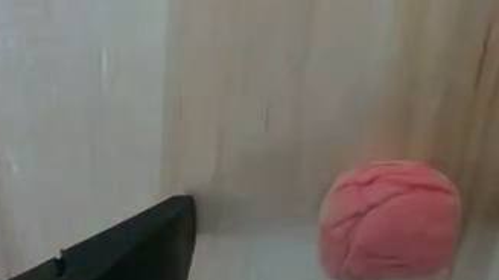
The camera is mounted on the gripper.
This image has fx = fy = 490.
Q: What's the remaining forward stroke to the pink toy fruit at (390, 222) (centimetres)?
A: 0.7 centimetres.
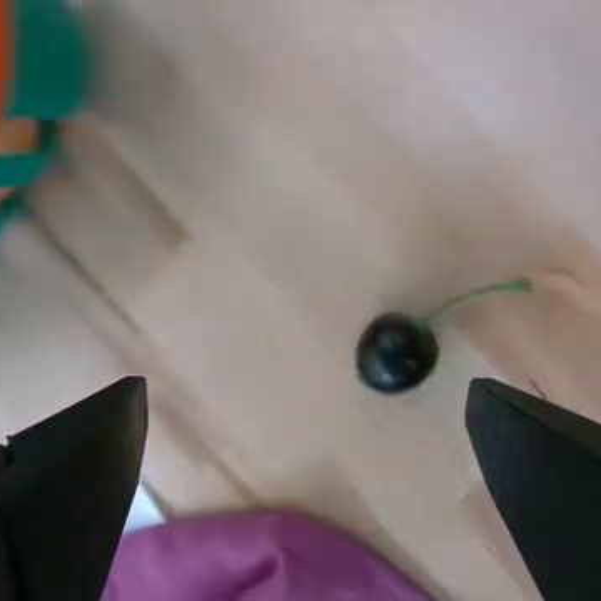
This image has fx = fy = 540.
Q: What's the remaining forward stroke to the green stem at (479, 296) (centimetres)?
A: 7.7 centimetres.
